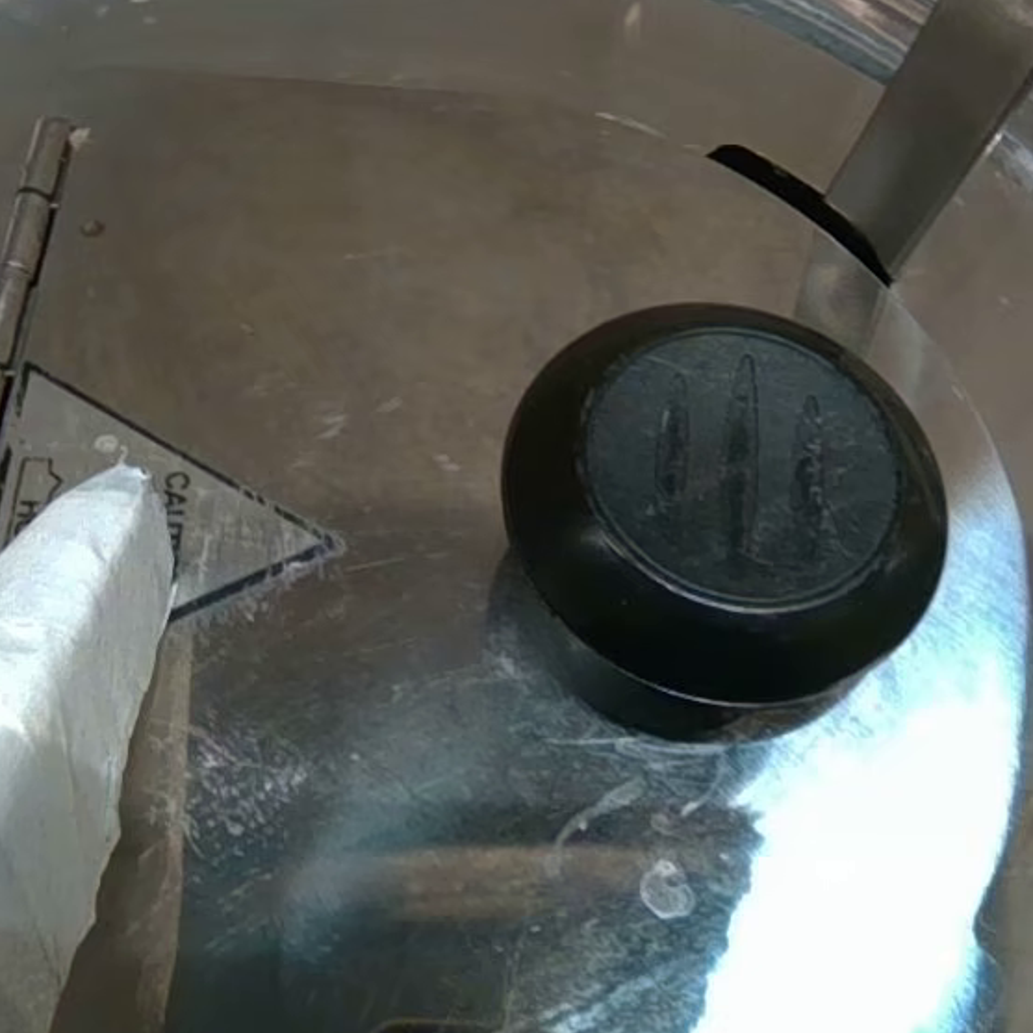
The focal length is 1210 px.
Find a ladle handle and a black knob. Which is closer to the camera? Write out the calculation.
Ladle handle: pixel (967, 76), depth ≈ 14.4 cm
Black knob: pixel (726, 510), depth ≈ 11.8 cm
Comparison: 11.8 < 14.4
Closer: black knob
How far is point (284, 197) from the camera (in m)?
0.162
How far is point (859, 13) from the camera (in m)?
0.190
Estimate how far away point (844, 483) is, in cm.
12.1
